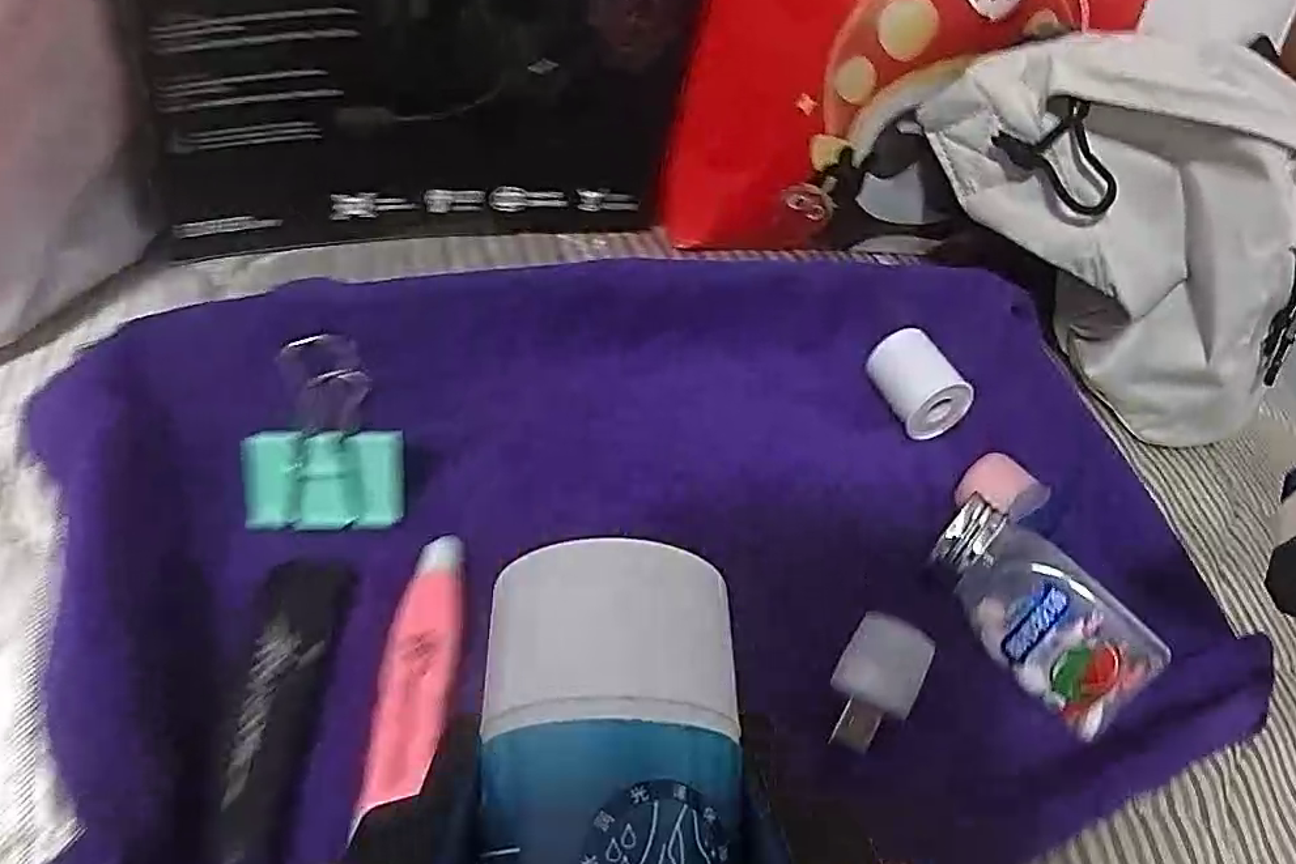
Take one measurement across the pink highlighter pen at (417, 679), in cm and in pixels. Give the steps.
Physical span ≈ 1.9 cm
Endpoints: (378, 670), (456, 688)
Span in the image = √((456 − 378)² + (688 − 670)²) = 80 px
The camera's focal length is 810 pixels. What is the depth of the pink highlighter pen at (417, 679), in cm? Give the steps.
Distance = focal length × physical span / span in the image = 810 × 1.9 / 80 = 19.2 cm
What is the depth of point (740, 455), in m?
0.26
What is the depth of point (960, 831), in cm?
19.2
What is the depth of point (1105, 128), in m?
0.24
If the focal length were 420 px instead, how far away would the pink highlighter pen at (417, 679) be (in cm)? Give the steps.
Distance = focal length × physical span / span in the image = 420 × 1.9 / 80 = 10.0 cm
